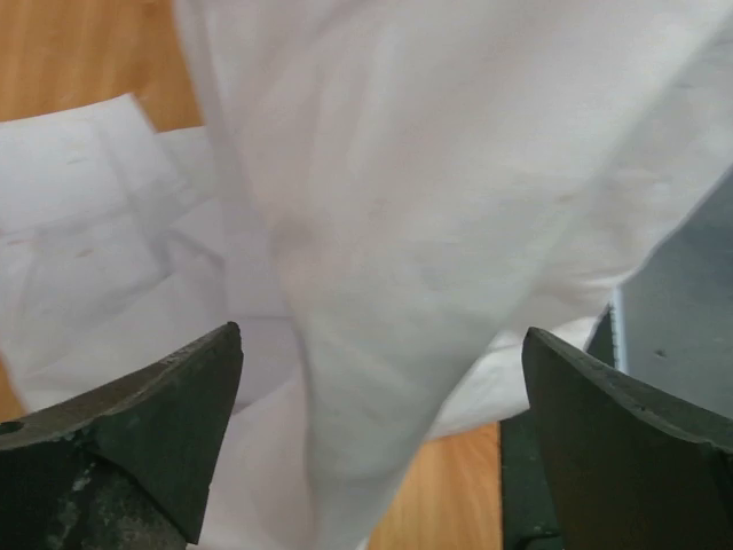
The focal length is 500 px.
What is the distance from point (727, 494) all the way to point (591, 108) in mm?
74

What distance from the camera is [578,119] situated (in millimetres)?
100

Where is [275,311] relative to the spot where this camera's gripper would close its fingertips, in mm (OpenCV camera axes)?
(-60, 3, 156)

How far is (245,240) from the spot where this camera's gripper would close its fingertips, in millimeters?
185

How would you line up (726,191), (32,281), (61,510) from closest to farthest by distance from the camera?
(61,510) → (32,281) → (726,191)

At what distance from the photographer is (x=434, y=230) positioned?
10.4 cm

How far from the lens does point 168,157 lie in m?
0.312

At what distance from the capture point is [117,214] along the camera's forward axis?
0.293 meters

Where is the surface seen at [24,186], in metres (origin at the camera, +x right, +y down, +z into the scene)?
(-0.182, -0.047, 0.269)

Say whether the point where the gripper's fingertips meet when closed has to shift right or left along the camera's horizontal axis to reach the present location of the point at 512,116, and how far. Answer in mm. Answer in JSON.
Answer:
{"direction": "right", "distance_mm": 25}

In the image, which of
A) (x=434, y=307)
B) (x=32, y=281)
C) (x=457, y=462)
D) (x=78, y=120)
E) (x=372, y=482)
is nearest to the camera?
(x=434, y=307)

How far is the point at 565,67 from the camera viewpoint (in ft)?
0.325

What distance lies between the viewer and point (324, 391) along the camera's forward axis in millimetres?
118

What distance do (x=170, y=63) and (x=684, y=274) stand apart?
47.3 cm

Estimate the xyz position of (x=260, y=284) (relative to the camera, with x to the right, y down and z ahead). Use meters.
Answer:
(-0.065, 0.006, 0.307)

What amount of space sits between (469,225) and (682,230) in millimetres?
469

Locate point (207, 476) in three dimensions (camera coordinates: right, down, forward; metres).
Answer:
(-0.038, 0.049, 0.120)

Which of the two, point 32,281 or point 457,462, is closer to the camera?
point 32,281

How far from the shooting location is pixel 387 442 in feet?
0.417

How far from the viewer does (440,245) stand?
105 millimetres

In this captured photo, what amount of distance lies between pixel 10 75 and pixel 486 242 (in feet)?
1.025

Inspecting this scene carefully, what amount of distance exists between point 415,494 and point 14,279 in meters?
0.267

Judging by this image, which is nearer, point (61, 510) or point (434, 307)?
point (61, 510)

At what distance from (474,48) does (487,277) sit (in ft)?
0.164

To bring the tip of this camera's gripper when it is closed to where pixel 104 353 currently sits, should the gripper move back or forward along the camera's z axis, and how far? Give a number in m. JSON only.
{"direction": "forward", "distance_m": 0.128}

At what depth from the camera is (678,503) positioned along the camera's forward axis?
0.226 feet
